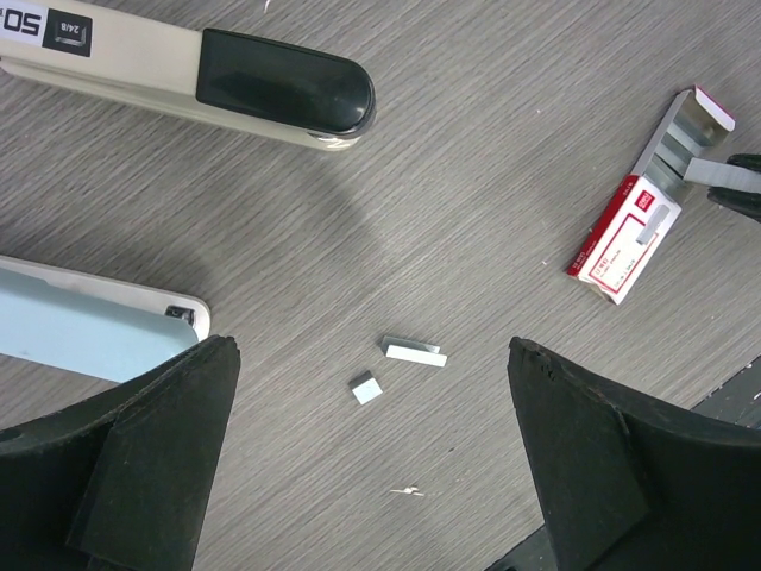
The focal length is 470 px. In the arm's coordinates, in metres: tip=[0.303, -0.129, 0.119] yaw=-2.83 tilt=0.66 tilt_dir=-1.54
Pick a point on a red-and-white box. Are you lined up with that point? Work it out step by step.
Red-and-white box: pixel (640, 214)
Spot straight below the gripper: (330, 274)
Gap right in the picture ≈ 0.179 m
Gap up in the picture ≈ 0.031 m
Picture right, in the arm's axes = (cos(yaw), sin(yaw)) = (cos(-2.83), sin(-2.83)) = (-0.952, -0.307)
Picture up, in the arm's axes = (-sin(yaw), cos(yaw)) = (0.307, -0.952)
Move = gap right · picture right + gap up · picture up = 0.179 · (-0.952, -0.307) + 0.031 · (0.307, -0.952) = (-0.161, -0.084) m
Target = tip + move = (0.303, -0.129) + (-0.161, -0.084) = (0.142, -0.213) m
Length of the move = √((-0.161)² + (-0.084)²) = 0.182 m
Lined up (within 0.02 m)? 0.182 ≥ 0.02, so no
